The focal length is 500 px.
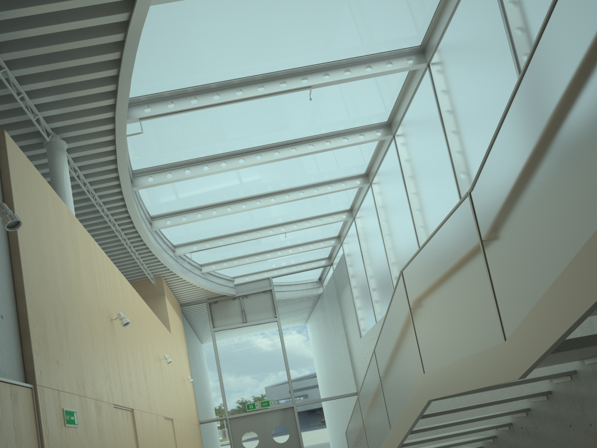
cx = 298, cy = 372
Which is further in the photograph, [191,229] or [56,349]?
[191,229]

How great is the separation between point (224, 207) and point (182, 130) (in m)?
2.68

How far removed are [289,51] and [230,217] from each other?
4.69 metres

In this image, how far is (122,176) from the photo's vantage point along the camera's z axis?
6993 millimetres

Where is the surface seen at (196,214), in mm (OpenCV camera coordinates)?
(-2021, -3107, 9782)

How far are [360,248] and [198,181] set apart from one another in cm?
445

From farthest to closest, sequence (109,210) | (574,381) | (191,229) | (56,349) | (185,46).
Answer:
(191,229), (109,210), (185,46), (574,381), (56,349)

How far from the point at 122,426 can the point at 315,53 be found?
5.29 metres

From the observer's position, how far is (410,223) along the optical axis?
27.8 ft

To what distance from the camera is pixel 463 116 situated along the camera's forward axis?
242 inches

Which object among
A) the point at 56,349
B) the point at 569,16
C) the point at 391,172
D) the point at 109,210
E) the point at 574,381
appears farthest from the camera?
the point at 391,172

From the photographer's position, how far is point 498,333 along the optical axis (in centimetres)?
316

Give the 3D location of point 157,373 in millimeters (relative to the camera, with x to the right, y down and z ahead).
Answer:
(-2512, 23, 8838)

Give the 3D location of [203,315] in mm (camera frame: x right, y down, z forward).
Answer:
(-2813, -1693, 14708)

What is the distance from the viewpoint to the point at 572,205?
230 cm

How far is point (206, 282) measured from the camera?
43.7 feet

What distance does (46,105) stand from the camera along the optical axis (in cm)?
542

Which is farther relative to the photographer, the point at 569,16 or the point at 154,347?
the point at 154,347

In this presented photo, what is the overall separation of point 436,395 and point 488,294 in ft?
4.35

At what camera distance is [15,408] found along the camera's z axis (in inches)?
132

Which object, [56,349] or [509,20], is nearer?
[56,349]

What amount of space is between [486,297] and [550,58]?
4.42 ft

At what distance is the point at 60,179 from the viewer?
5718 mm
